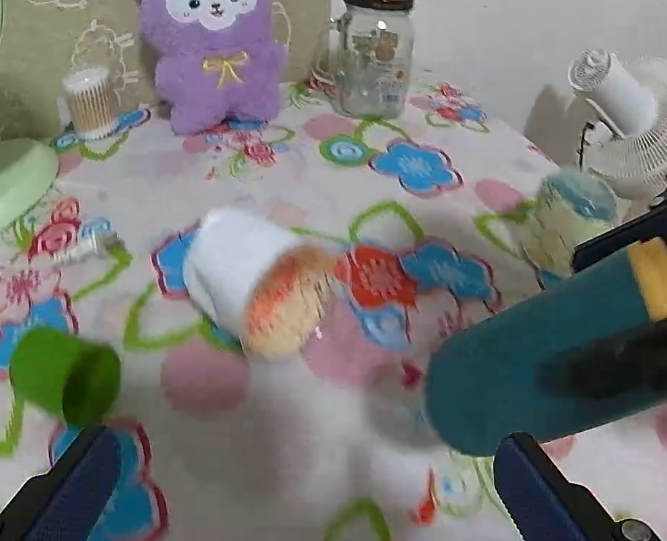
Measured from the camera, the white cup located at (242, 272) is 0.225 m away.
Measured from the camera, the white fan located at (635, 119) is 0.609 m away.
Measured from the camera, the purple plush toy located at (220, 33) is 0.383 m away.
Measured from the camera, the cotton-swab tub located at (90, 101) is 0.406 m away.
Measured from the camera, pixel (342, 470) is 0.217 m away.
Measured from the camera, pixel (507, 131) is 0.497 m away.
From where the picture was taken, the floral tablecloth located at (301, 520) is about 0.196 m away.
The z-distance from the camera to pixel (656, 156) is 0.595 m.
